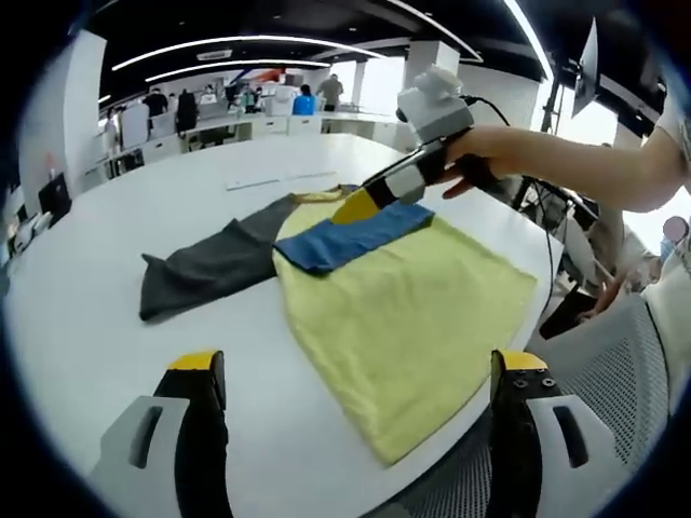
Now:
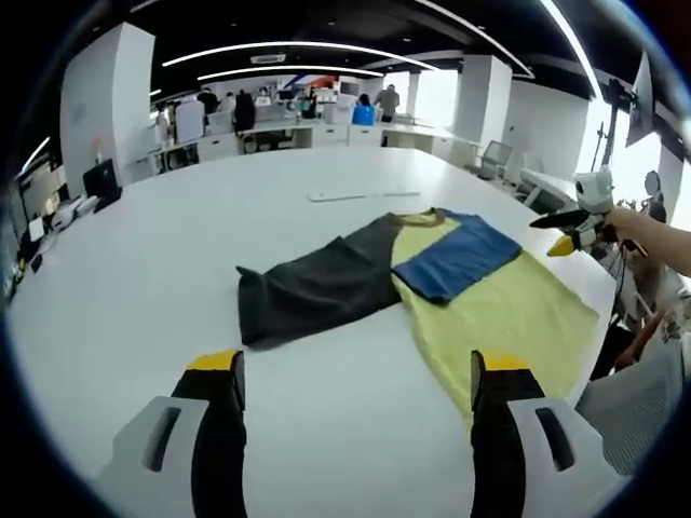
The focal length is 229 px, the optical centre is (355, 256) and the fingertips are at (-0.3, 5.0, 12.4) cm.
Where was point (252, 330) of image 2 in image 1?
[147, 308]
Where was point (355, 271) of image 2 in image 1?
[242, 250]
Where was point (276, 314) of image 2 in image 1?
[168, 292]
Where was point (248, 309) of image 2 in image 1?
[147, 290]
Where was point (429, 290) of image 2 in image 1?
[307, 262]
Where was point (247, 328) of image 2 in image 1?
[144, 307]
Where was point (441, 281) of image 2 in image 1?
[324, 253]
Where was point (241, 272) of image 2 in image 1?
[146, 259]
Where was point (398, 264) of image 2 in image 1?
[282, 240]
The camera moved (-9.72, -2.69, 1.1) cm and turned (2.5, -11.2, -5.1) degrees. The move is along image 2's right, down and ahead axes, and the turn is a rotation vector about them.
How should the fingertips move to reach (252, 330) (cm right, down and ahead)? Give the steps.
Same point in image 1: (147, 308)
Lens distortion: too large to triangulate
Depth ≈ 20.2 cm
Right of the camera ≈ -10.2 cm
Down from the camera ≈ 7.3 cm
Offset = (right, down, depth) - fingertips = (-10.2, 7.3, 20.2) - (-0.3, 5.0, 12.4) = (-9.9, 2.3, 7.8) cm
Is that point where the fingertips would close? no
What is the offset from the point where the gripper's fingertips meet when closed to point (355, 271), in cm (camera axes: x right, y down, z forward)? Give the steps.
Same point in image 1: (242, 250)
Lens distortion: too large to triangulate
Depth ≈ 30.1 cm
Right of the camera = (x - centre x) · depth / focal length = (355 - 355) · 30.1 / 229 = 0.0 cm
Down from the camera = (y - centre y) · depth / focal length = (271 - 256) · 30.1 / 229 = 2.0 cm
Offset = (right, down, depth) - fingertips = (0.0, 2.0, 30.1) - (-0.3, 5.0, 12.4) = (0.3, -3.0, 17.7) cm
Is that point where the fingertips would close? no
